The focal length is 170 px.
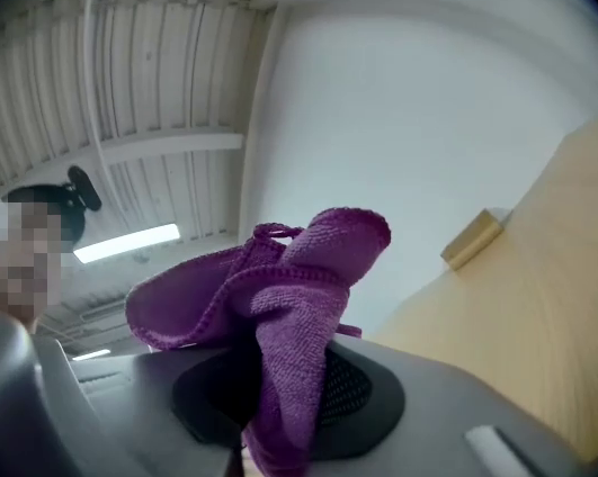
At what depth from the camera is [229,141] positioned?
1480 millimetres

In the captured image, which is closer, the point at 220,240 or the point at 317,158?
the point at 317,158

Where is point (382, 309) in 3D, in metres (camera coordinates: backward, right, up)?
(-0.912, 0.499, -0.420)

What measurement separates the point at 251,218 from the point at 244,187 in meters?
0.45

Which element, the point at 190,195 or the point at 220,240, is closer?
the point at 190,195

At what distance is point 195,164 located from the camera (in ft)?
5.59

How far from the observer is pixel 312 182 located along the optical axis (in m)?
1.16

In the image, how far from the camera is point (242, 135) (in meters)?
1.52

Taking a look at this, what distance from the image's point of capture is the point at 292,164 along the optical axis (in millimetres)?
1280

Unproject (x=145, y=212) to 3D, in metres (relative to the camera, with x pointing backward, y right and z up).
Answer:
(-1.666, -1.883, 0.353)

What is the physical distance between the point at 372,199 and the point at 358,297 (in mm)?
629

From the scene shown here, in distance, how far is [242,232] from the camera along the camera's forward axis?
7.835ft

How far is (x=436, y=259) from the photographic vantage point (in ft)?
2.05

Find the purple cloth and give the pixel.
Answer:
(295,293)

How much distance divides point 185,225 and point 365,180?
7.846 feet

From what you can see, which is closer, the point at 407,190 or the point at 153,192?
the point at 407,190

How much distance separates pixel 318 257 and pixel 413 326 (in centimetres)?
47.9

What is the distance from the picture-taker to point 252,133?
1.47m
